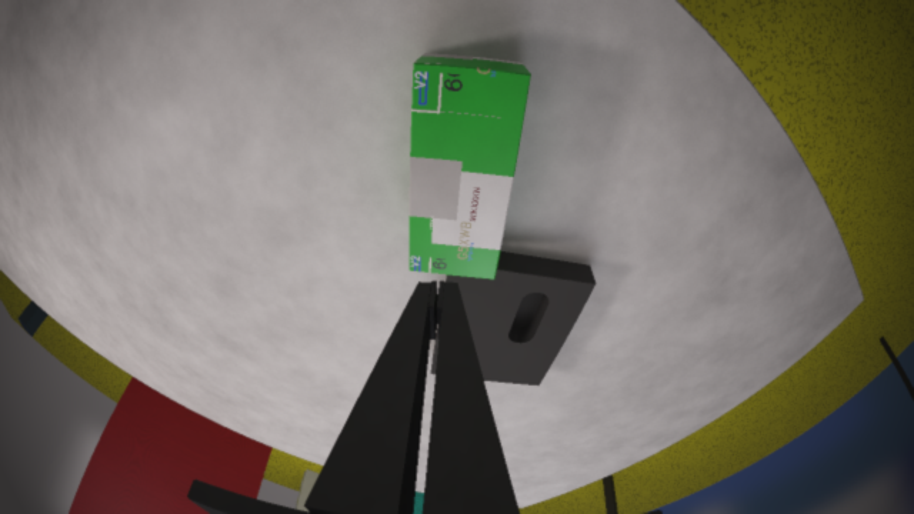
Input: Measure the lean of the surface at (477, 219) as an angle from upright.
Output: Approx. 90 degrees.
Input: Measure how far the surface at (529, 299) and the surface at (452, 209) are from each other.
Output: Approx. 12.3 centimetres.
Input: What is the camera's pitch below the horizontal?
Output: Approx. 52 degrees.
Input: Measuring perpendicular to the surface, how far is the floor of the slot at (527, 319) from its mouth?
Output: Approx. 1.7 centimetres.
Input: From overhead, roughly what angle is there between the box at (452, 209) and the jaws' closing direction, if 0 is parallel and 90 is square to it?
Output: Approx. 85 degrees.
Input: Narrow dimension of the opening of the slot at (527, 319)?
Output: Approx. 2.2 centimetres.
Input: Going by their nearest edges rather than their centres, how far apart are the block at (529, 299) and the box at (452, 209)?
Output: Approx. 0.5 centimetres.
